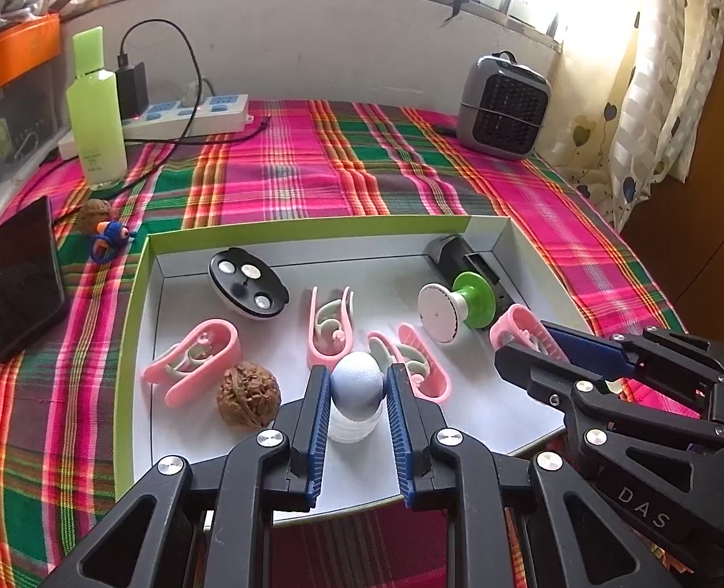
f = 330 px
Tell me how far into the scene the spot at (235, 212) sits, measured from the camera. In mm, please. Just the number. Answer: 225
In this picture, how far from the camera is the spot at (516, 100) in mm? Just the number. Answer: 325
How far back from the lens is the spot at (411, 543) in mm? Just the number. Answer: 112
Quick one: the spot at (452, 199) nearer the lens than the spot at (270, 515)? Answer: nope
